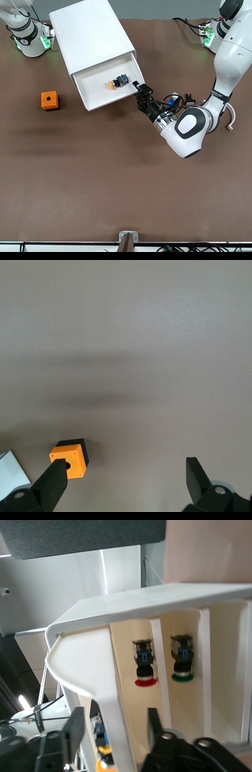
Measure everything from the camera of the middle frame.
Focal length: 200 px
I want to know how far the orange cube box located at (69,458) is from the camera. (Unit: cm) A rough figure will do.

Its depth is about 51 cm.

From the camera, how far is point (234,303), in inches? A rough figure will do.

Around 18 in.

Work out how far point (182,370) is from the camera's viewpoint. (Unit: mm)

It's about 497 mm away.

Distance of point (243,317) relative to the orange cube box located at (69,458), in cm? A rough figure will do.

approx 54 cm

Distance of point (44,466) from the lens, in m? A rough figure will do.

0.59 m, roughly.

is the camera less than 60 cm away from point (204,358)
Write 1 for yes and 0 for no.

1

